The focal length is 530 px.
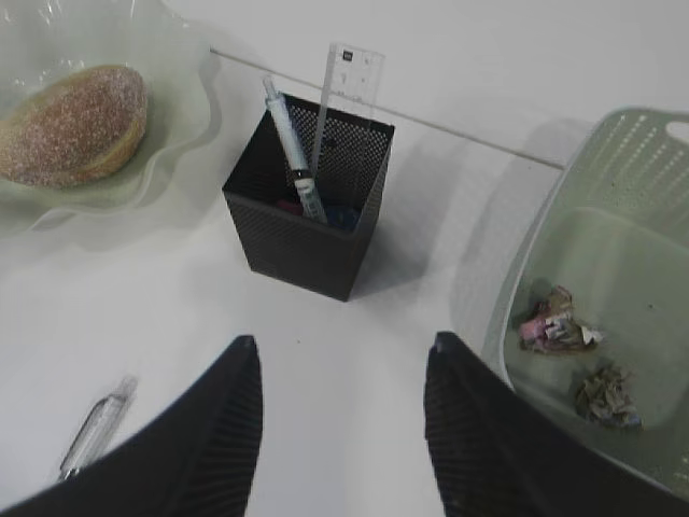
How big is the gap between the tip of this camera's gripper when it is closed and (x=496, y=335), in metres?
0.164

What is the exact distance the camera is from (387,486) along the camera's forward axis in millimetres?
307

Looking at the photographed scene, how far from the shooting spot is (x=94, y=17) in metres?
0.416

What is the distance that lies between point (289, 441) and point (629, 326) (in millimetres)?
228

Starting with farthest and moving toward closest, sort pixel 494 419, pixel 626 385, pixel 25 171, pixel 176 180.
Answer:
pixel 176 180
pixel 25 171
pixel 626 385
pixel 494 419

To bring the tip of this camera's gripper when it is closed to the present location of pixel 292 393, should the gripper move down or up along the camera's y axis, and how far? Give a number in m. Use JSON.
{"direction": "down", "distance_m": 0.071}

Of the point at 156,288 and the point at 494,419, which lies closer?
the point at 494,419

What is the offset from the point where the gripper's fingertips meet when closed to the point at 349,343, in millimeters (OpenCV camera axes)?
(3, 43, 221)

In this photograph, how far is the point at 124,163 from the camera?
38.3 centimetres

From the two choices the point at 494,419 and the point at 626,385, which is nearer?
the point at 494,419

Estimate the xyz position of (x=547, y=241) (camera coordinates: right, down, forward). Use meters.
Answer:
(0.140, 0.003, 0.370)

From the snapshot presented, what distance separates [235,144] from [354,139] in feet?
0.455

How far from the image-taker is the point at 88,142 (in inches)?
13.77

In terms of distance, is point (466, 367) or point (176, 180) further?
point (176, 180)

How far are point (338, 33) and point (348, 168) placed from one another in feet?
0.616

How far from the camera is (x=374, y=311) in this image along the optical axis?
35.1 cm

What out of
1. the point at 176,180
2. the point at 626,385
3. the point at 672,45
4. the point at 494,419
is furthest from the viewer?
the point at 672,45

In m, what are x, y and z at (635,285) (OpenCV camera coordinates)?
(0.194, 0.032, 0.358)

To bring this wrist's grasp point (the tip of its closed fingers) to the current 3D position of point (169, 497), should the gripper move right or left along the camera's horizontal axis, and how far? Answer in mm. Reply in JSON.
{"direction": "left", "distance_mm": 20}

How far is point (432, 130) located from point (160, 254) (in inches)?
8.80

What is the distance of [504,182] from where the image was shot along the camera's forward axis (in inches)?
15.63

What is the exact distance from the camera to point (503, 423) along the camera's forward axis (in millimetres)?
81

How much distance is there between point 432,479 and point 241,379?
9.88 inches

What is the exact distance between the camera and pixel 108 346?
0.340m

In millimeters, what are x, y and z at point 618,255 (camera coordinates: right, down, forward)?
(188, 12, 367)

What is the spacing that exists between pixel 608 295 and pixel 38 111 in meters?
0.390

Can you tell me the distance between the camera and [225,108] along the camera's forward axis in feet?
1.393
